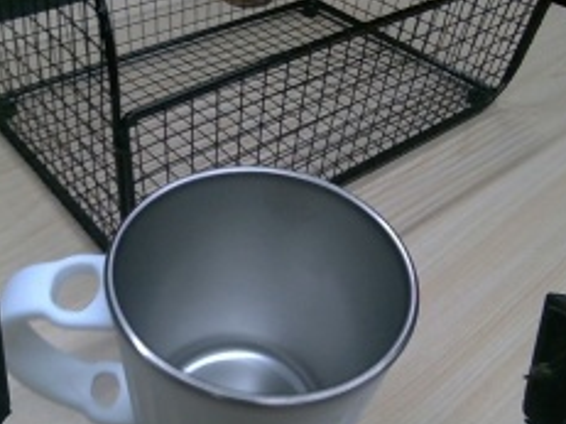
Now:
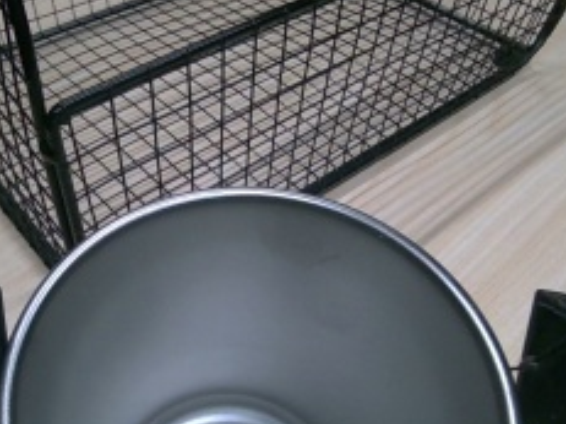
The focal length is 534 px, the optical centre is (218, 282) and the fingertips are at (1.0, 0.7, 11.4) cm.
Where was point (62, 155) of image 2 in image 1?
[128, 149]
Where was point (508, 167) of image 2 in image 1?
[471, 184]
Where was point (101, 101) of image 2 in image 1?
[157, 114]
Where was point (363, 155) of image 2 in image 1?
[351, 170]
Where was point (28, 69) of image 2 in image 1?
[112, 83]
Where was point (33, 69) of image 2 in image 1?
[115, 83]
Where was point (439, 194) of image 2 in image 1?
[413, 203]
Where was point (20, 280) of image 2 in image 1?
[77, 254]
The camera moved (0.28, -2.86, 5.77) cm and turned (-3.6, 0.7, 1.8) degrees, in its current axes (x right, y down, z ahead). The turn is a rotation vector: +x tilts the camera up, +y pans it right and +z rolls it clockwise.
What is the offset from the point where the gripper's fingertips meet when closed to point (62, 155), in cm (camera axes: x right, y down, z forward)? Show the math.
Same point in image 1: (128, 149)
Lens distortion: small
Without the rotation = (128, 149) rotated by (3.6, -0.7, -1.8) degrees = (115, 115)
Parallax in x = 115 - 62 = 53 px
Pixels from centre = 115 - 218 = -103 px
Depth = (focal length * move right - pixels from centre * move ahead) / parallax = (534 * 0.28 - (-103) * 5.77) / 53 = (149.52 - (-594.31)) / 53 = 743.83 / 53 = 14.0 cm
Right of the camera = (x - centre x) * depth / focal length = (62 - 218) * 14.0 / 534 = -4.1 cm
Down from the camera = (y - centre y) * depth / focal length = (155 - 282) * 14.0 / 534 = -3.3 cm
Offset = (right, down, depth) - fingertips = (-4.1, -3.3, 14.0) - (1.0, 0.7, 11.4) = (-5.1, -4.0, 2.6) cm
Would closing now pinch that exact spot? no
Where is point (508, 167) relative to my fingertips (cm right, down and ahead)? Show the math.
Same point in image 1: (471, 184)
Lens distortion: small
Without the rotation = (471, 184) rotated by (3.6, -0.7, -1.8) degrees = (463, 142)
Parallax in x = 463 - 508 = -45 px
Pixels from centre = 463 - 218 = 245 px
Depth = (focal length * move right - pixels from centre * move ahead) / parallax = (534 * 0.28 - 245 * 5.77) / (-45) = (149.52 - 1413.65) / (-45) = -1264.13 / (-45) = 28.1 cm
Right of the camera = (x - centre x) * depth / focal length = (508 - 218) * 28.1 / 534 = 15.3 cm
Down from the camera = (y - centre y) * depth / focal length = (167 - 282) * 28.1 / 534 = -6.1 cm
Offset = (right, down, depth) - fingertips = (15.3, -6.1, 28.1) - (1.0, 0.7, 11.4) = (14.3, -6.8, 16.7) cm
Would closing now pinch that exact spot? no
